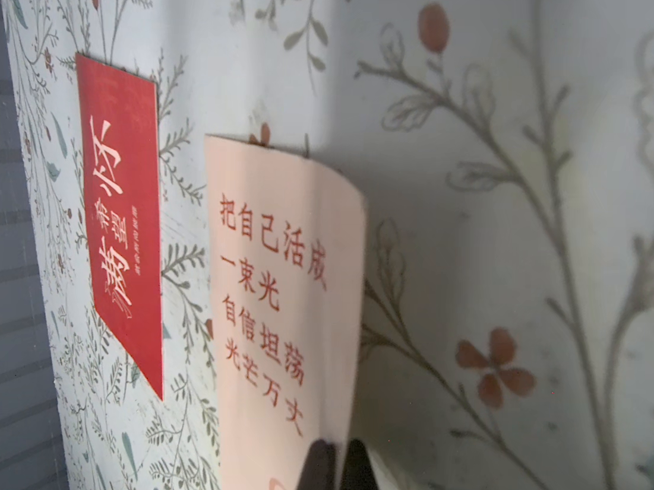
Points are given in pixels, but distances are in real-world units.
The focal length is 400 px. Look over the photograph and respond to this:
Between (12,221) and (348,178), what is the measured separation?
42.4 centimetres

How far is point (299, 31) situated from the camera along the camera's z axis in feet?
0.30

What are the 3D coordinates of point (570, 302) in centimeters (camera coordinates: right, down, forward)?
(3.8, 0.8, 6.1)

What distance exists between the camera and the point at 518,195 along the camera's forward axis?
6.4 cm

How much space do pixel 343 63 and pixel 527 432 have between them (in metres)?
0.08

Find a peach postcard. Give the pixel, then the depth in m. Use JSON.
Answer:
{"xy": [278, 317], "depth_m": 0.114}

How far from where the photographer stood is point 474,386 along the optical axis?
76 millimetres

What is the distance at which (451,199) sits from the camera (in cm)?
7.3

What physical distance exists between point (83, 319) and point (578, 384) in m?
0.32

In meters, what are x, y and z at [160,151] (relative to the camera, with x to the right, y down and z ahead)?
(-0.064, -0.034, 0.156)

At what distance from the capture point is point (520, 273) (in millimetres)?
66

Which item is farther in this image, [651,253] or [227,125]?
[227,125]

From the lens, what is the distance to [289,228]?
10.4 centimetres

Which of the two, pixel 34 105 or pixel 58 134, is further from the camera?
pixel 34 105

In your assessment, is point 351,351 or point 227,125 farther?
point 227,125

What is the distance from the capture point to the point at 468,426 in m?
0.08

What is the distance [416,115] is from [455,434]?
0.06 meters

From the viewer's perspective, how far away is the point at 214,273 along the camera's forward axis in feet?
0.46
